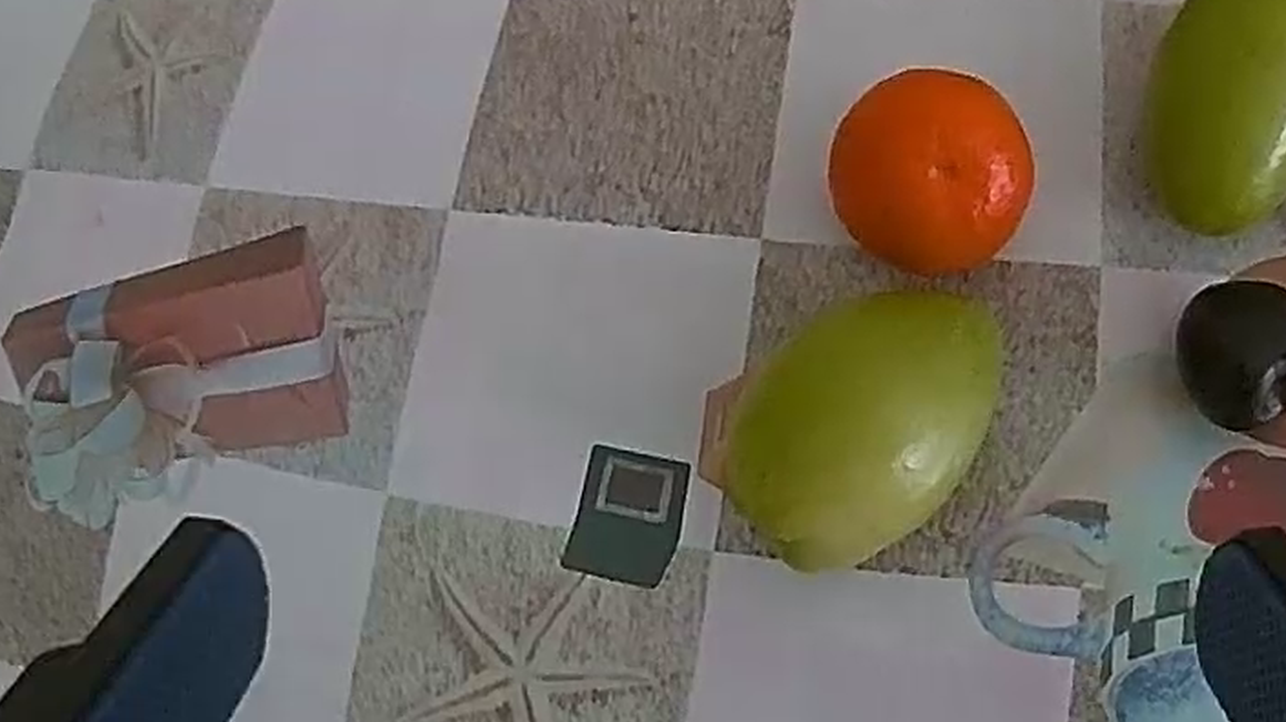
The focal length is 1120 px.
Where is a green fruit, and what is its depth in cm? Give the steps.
Location: (860, 425)
Edges: (757, 526), (985, 308)
Size in pixels = √((985 − 757)² + (526 − 308)²) = 315 px
Actual size ≈ 5.2 cm
Depth = focal length × actual size / size in pixels = 1120 × 5.2 / 315 = 18.5 cm
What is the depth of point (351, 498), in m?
0.208
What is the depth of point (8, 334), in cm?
23.7
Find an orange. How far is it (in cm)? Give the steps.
Location: (931, 170)
Edges: (931, 68), (931, 274)
Size in pixels = 274 − 68 = 206 px
Actual size ≈ 3.6 cm
Depth = focal length × actual size / size in pixels = 1120 × 3.6 / 206 = 19.6 cm
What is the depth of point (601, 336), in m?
0.214
